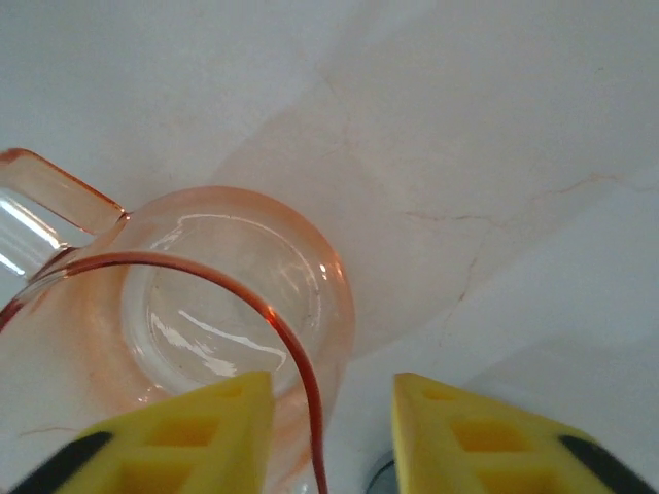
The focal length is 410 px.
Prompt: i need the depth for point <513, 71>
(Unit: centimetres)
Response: 16.5 cm

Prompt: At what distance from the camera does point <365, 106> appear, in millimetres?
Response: 164 mm

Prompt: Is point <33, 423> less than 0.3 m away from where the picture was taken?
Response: yes

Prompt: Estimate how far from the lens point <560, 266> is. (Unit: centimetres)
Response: 17.7 cm

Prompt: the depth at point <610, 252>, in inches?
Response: 7.0 in

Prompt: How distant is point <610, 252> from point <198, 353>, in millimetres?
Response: 186 mm

